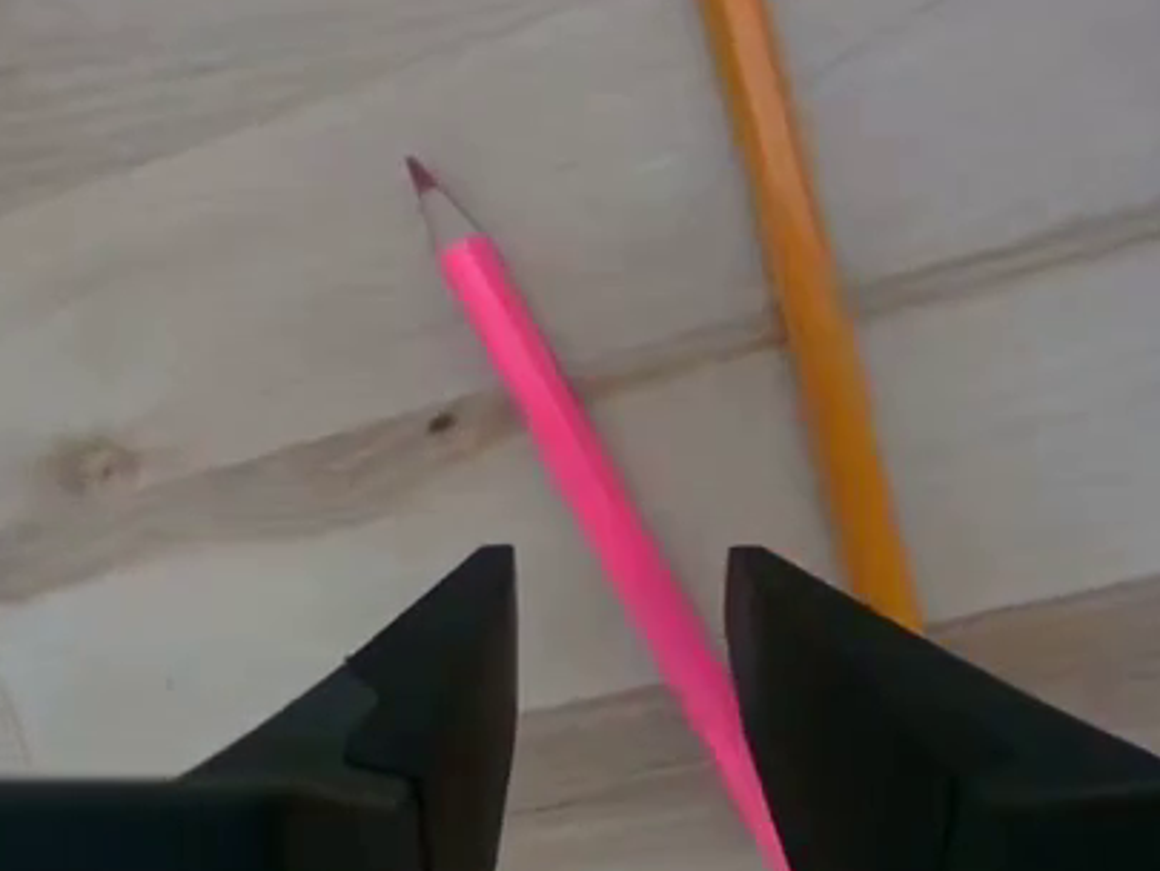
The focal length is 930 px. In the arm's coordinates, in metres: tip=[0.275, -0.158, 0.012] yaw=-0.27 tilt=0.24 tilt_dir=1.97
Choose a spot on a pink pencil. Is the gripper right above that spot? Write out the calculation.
Pink pencil: pixel (585, 479)
Going straight down, the gripper lands at: (635, 541)
Gap right in the picture: about -0.007 m
Gap up in the picture: about 0.008 m
Picture right, in the arm's axes = (cos(yaw), sin(yaw)) = (cos(-0.27), sin(-0.27)) = (0.964, -0.267)
Picture up, in the arm's axes = (-sin(yaw), cos(yaw)) = (0.267, 0.964)
Move = gap right * picture right + gap up * picture up = -0.007 * (0.964, -0.267) + 0.008 * (0.267, 0.964) = (-0.005, 0.010) m
Goal = tip + move = (0.275, -0.158) + (-0.005, 0.010) = (0.270, -0.148) m
Distance to move = sqrt((-0.005)^2 + 0.010^2) = 0.011 m
Lined up (within 0.02 m)? 0.011 < 0.02, so yes
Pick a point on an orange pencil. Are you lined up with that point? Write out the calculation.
Orange pencil: pixel (823, 336)
Going straight down, the gripper lands at: (635, 541)
Gap right in the picture: about 0.024 m
Gap up in the picture: about 0.029 m
Picture right, in the arm's axes = (cos(yaw), sin(yaw)) = (cos(-0.27), sin(-0.27)) = (0.964, -0.267)
Picture up, in the arm's axes = (-sin(yaw), cos(yaw)) = (0.267, 0.964)
Move = gap right * picture right + gap up * picture up = 0.024 * (0.964, -0.267) + 0.029 * (0.267, 0.964) = (0.031, 0.022) m
Goal = tip + move = (0.275, -0.158) + (0.031, 0.022) = (0.306, -0.136) m
Distance to move = sqrt(0.031^2 + 0.022^2) = 0.038 m
Lined up (within 0.02 m)? 0.038 >= 0.02, so no
